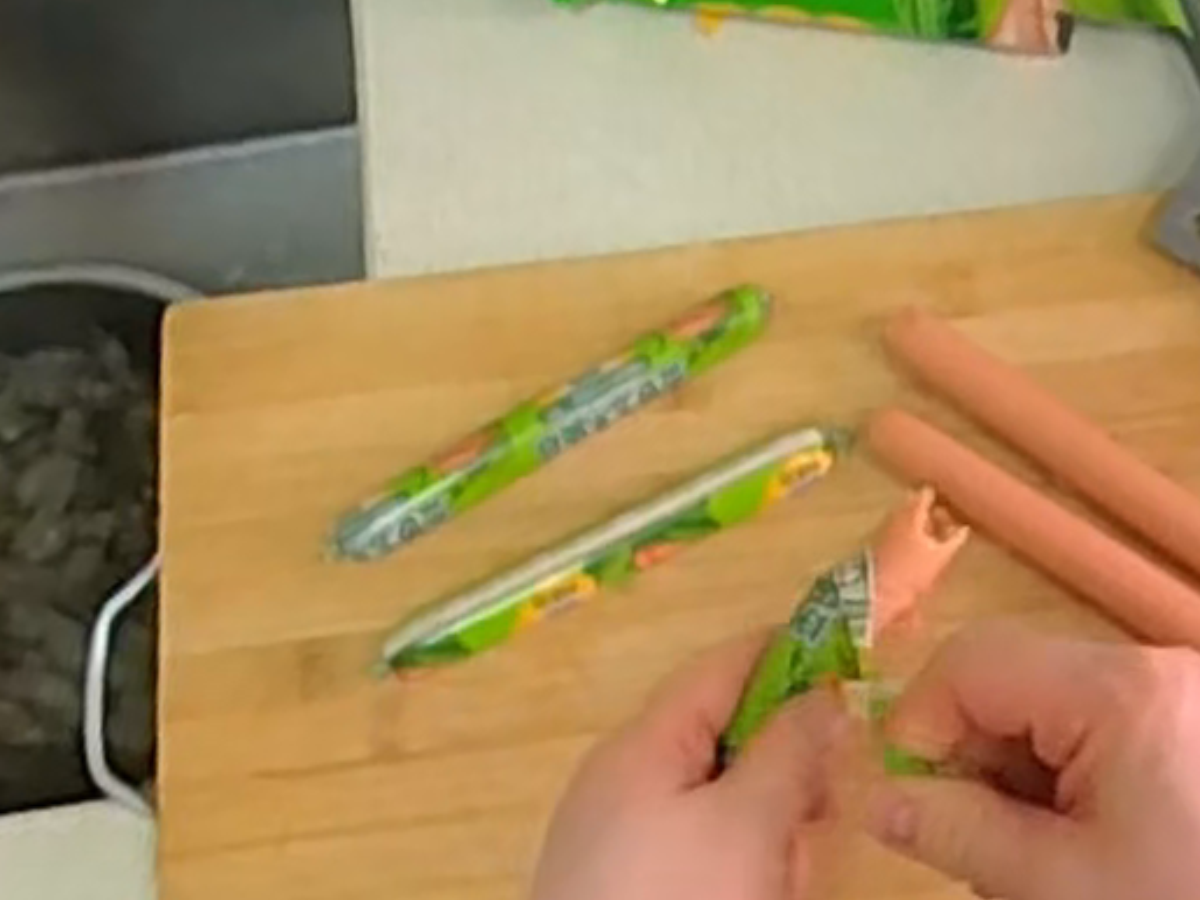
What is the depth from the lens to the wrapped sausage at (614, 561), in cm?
55.7
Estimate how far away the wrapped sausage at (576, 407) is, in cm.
57.0
